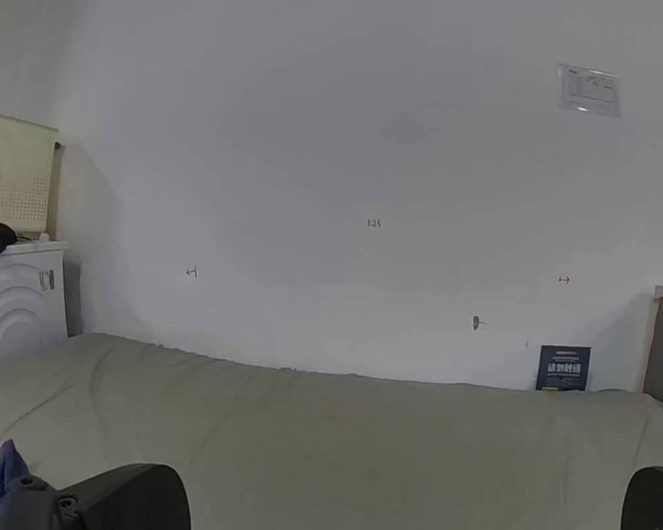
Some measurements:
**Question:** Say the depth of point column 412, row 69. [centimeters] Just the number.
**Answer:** 113.4

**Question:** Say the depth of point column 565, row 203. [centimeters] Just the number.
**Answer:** 103.4

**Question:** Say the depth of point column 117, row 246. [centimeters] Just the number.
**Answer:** 145.2

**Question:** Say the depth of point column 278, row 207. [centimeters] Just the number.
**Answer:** 126.5

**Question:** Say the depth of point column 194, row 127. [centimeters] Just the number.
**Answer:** 133.7

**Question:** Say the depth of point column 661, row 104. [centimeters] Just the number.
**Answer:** 91.1

